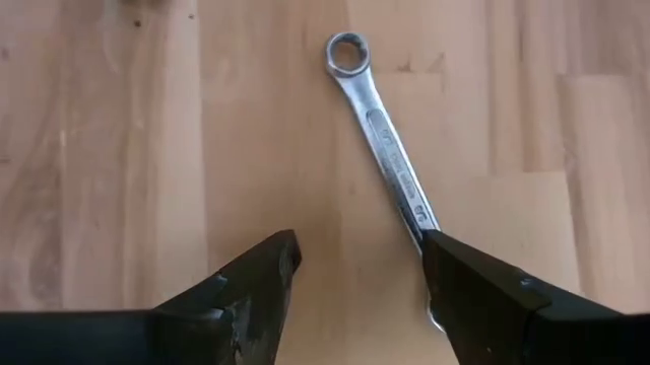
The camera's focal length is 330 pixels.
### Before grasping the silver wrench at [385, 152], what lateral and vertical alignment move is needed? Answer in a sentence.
Move the gripper 0.8 cm right and 3.0 cm up.

